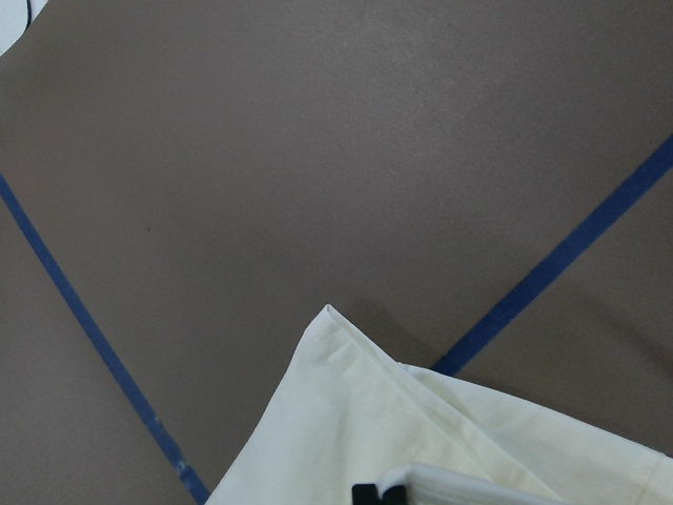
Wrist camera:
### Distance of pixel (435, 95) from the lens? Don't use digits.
Ten inches

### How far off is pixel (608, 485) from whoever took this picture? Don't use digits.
Eight inches

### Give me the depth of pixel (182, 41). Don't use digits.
Thirteen inches

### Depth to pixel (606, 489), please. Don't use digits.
Eight inches

